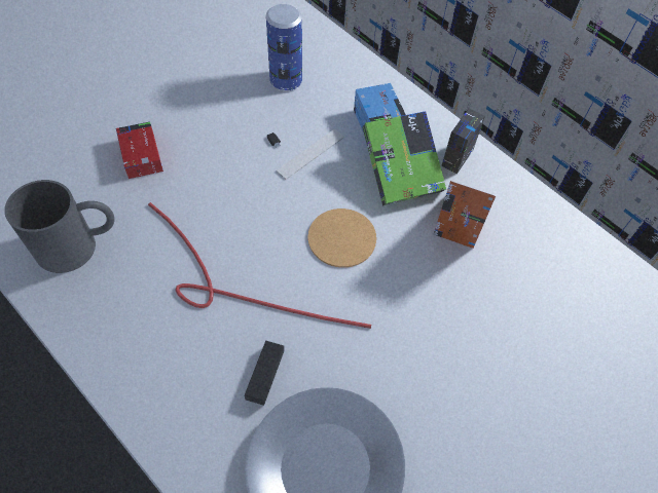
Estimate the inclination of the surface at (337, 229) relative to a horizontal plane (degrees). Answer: 0°
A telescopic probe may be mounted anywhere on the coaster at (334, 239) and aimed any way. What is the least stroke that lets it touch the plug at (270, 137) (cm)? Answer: 14 centimetres
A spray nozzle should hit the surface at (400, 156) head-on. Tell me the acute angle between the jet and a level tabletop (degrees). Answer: 63°
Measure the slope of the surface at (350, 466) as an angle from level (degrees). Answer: 0°
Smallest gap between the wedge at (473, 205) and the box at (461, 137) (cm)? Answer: 4 centimetres
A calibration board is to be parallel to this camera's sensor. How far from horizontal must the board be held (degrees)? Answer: 32°
